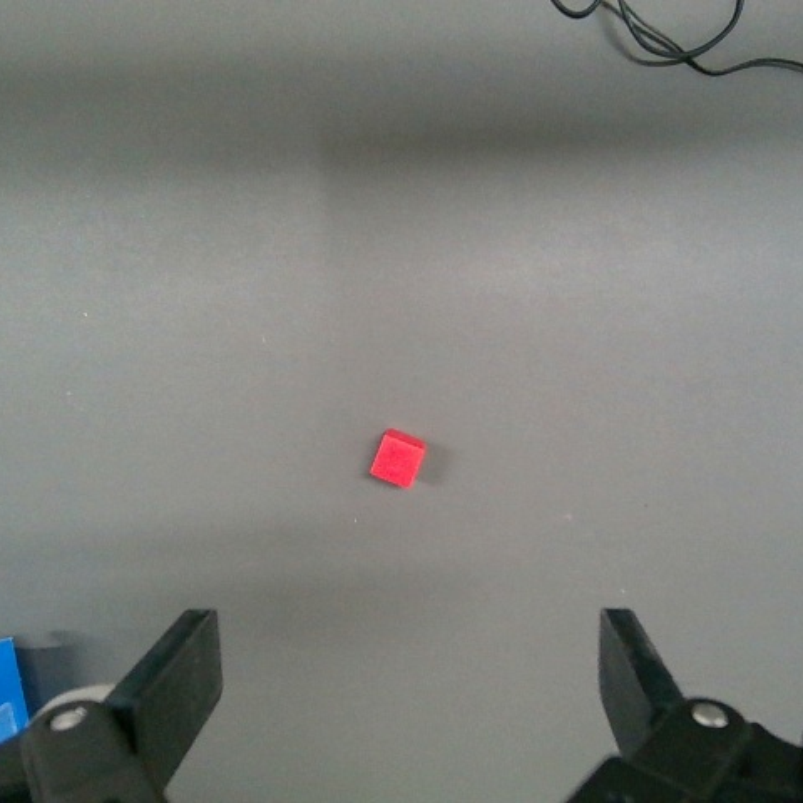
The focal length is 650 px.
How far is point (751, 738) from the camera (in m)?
0.100
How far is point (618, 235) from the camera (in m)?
0.554
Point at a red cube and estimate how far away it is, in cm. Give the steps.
Position in the image: (398, 455)
Opposite edges: (390, 483), (407, 434)
Size in pixels = √((407 − 390)² + (483 − 434)²) = 52 px
Physical size ≈ 4.4 cm
Depth = focal length × physical size / size in pixels = 650 × 4.4 / 52 = 55.0 cm
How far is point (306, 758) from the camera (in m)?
0.601
